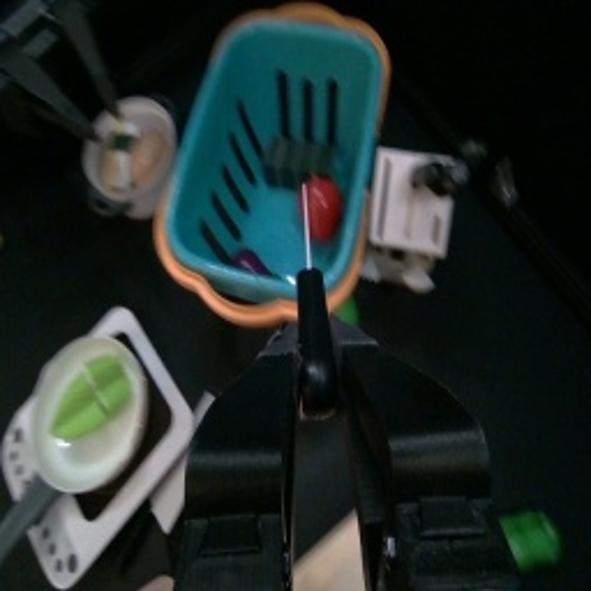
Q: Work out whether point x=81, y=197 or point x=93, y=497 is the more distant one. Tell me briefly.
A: Of the two, point x=81, y=197 and point x=93, y=497, the farther is point x=81, y=197.
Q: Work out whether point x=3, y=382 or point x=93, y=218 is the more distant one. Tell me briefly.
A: Of the two, point x=3, y=382 and point x=93, y=218, the farther is point x=93, y=218.
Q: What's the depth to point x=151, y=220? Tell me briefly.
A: Point x=151, y=220 appears at a camera distance of 49.9 centimeters.
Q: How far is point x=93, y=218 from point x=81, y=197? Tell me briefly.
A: Between point x=93, y=218 and point x=81, y=197, the distance is 3.7 centimeters.
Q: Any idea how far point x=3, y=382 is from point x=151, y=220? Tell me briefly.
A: In the real scene, point x=3, y=382 and point x=151, y=220 are separated by 23.1 centimeters, point to point.
